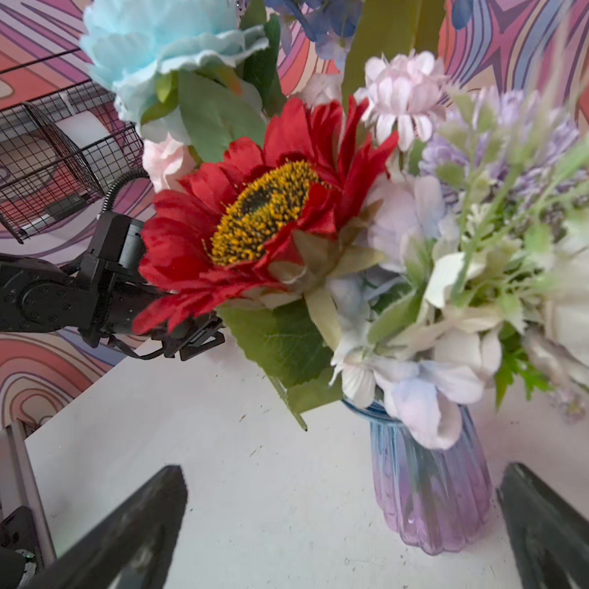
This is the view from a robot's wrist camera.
axial distance tip to the red sunflower at pixel [261, 214]: 4.4 centimeters
the red sunflower at pixel [261, 214] horizontal side vs hand: Left
up/down move to align with the red sunflower at pixel [261, 214] (tool frame): Up: 6.1 centimeters
